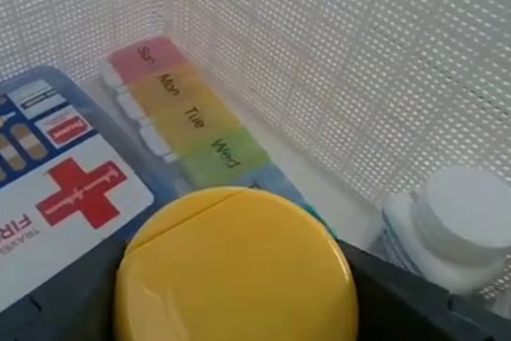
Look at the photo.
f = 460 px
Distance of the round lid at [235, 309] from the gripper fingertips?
about 2.8 centimeters
